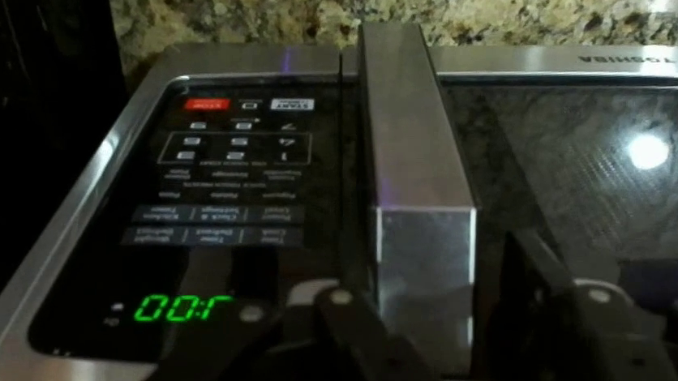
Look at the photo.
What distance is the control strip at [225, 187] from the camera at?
Approx. 223 mm.
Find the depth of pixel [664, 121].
Approx. 274 mm.
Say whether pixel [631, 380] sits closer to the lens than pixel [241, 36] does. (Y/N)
Y.
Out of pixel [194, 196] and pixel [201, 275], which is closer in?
Pixel [201, 275].
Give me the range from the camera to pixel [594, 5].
Approx. 359 mm.
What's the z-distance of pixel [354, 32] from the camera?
Approx. 368 mm.
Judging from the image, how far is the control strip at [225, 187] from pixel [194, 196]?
Approx. 12 mm.
